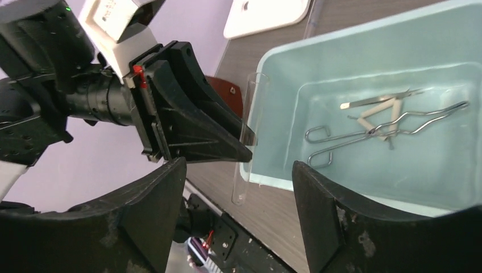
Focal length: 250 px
Operator: What is the forward (approach-axis) distance from the jaw tips to the tweezers near x=383, y=98?
Robot: 21.3 cm
Operator: What is the forward (approach-axis) distance from the jaw tips to the teal tub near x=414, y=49?
Robot: 19.4 cm
Operator: what sideways move puts the gripper in line with the teal tub?
Robot: 21.5 cm right
